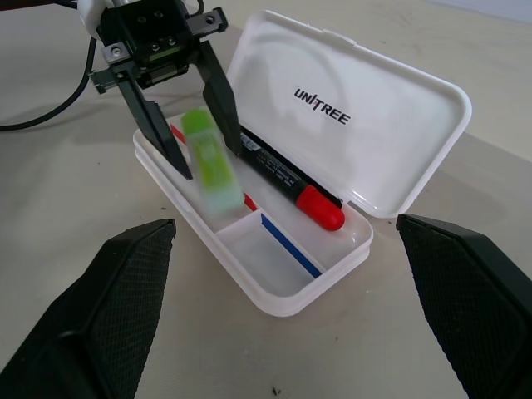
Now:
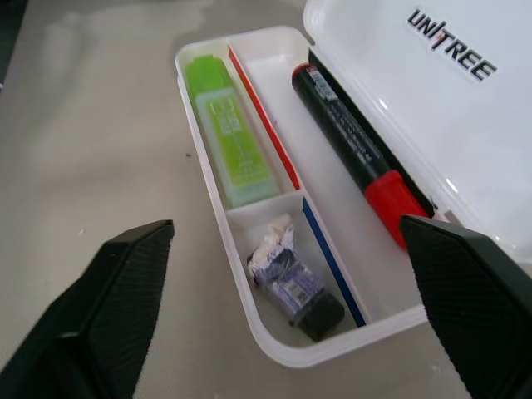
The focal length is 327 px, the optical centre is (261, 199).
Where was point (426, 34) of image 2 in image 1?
[307, 102]
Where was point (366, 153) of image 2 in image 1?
[289, 179]
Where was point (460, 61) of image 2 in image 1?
[330, 115]
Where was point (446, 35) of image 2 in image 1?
[319, 101]
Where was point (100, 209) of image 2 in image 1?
hidden
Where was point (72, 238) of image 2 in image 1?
hidden
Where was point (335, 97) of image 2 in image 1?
[259, 148]
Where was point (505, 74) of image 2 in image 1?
[358, 118]
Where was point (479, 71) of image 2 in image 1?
[342, 119]
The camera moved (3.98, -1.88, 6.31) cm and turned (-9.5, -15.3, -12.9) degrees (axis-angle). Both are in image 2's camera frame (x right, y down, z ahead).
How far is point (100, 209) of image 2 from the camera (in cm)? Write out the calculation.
Match in image 1: hidden, so can't triangulate
Depth by eye ≈ 16.5 cm
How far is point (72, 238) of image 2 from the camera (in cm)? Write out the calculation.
Match in image 1: hidden, so can't triangulate
Depth by eye ≈ 15.7 cm
